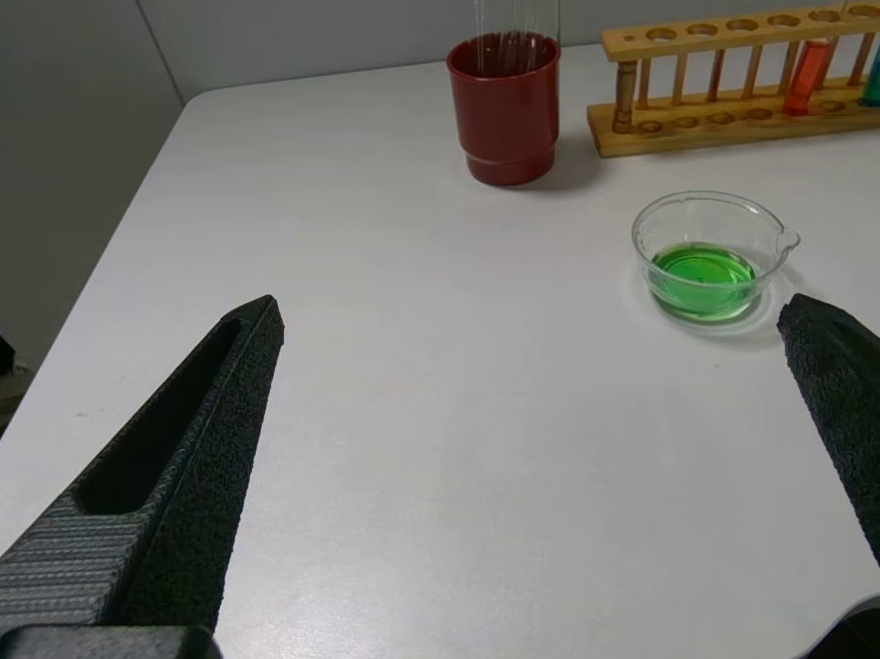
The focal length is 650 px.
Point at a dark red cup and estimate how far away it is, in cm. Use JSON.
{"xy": [514, 87], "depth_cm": 43.2}
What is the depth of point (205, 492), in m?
0.088
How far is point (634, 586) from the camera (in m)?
0.274
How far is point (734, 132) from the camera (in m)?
0.498
